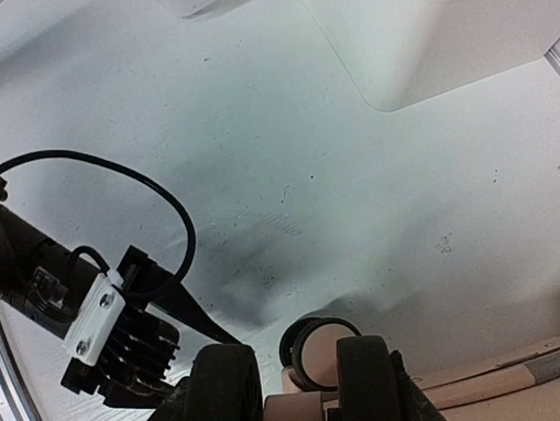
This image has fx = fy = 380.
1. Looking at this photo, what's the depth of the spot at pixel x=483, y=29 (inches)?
10 inches
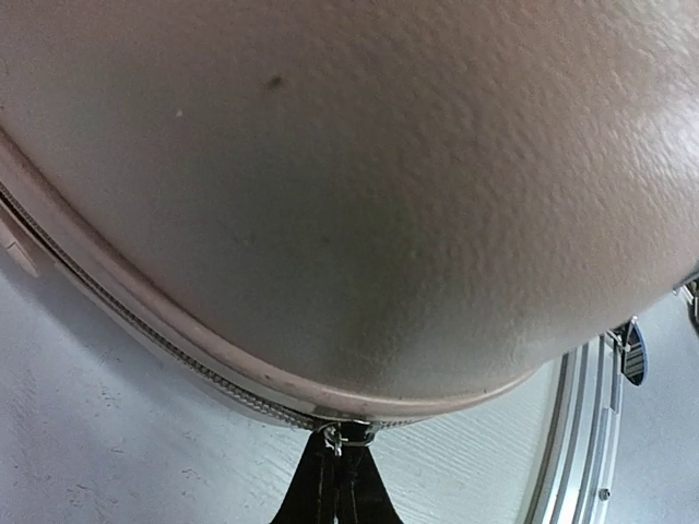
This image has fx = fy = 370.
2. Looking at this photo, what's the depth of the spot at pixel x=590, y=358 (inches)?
12 inches
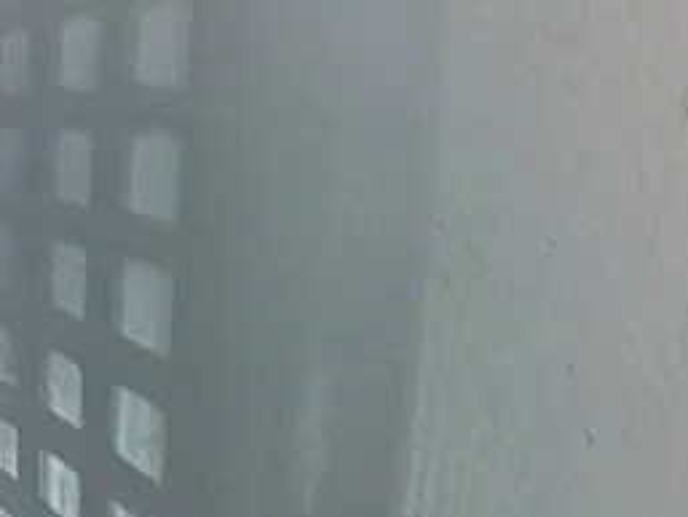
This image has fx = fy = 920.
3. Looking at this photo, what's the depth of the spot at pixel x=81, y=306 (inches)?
6 inches
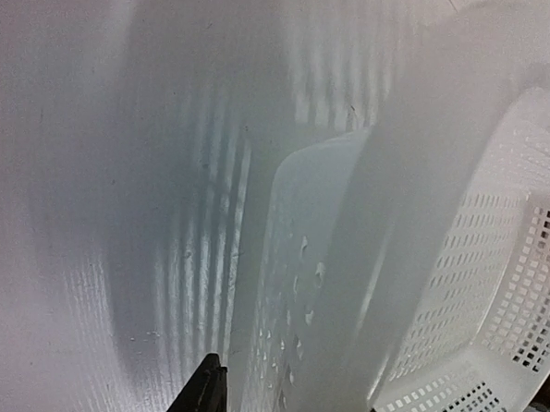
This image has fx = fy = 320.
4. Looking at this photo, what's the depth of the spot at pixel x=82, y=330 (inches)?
5 inches
